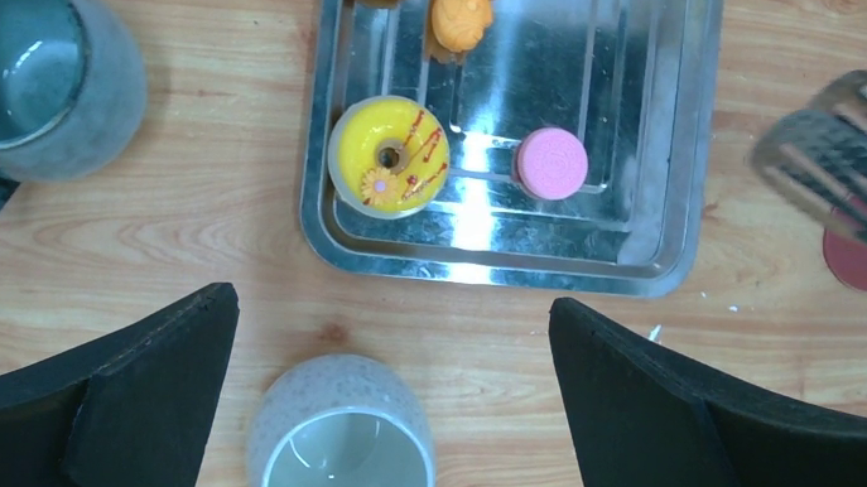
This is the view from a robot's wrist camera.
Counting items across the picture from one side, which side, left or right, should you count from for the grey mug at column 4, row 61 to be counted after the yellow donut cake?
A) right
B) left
A
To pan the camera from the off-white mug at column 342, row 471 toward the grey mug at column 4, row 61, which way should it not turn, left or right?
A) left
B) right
B
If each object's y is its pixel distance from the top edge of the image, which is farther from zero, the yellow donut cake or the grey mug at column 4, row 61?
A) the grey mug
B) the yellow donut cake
B
